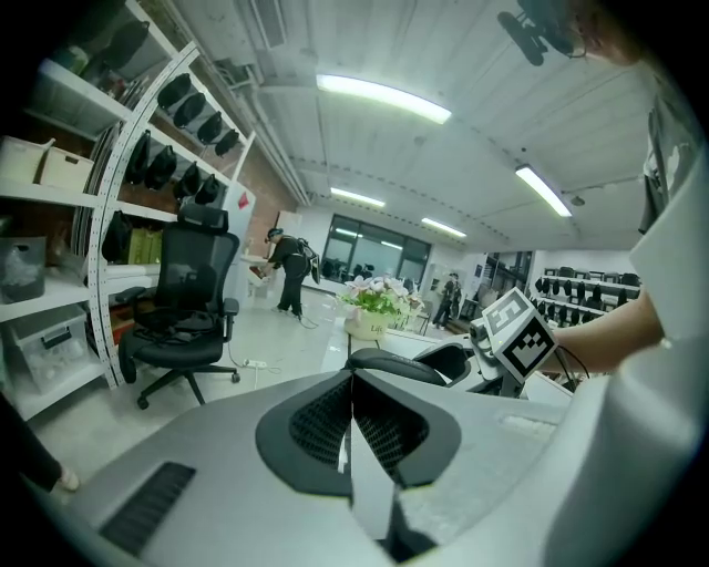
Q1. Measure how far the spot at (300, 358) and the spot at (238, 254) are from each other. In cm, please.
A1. 137.3

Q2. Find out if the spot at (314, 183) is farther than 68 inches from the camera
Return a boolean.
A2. true

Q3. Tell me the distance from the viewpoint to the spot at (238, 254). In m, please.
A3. 1.715

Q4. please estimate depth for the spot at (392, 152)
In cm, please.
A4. 216.6

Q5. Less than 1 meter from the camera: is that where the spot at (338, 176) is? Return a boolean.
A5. false

